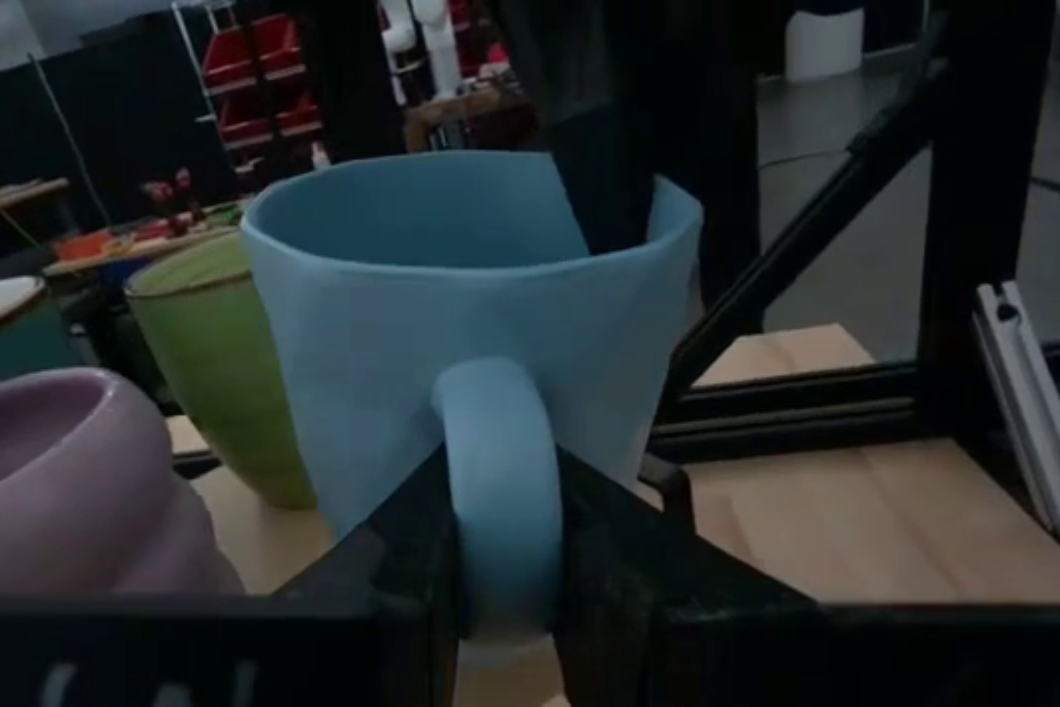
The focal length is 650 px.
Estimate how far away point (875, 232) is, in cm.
263.6
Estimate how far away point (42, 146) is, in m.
3.557
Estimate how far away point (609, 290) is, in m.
0.101
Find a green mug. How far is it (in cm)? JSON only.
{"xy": [194, 350], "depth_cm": 24.9}
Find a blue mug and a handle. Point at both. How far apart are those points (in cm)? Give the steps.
Blue mug: pixel (474, 338), depth ≈ 9.8 cm
Handle: pixel (500, 446), depth ≈ 8.4 cm
Difference across the image ≈ 1.5 cm
Depth difference = 9.8 - 8.4 = 1.4 cm
Straight-line distance = √(difference across the image² + depth difference²) = √(1.5² + 1.4²) = 2.1 cm
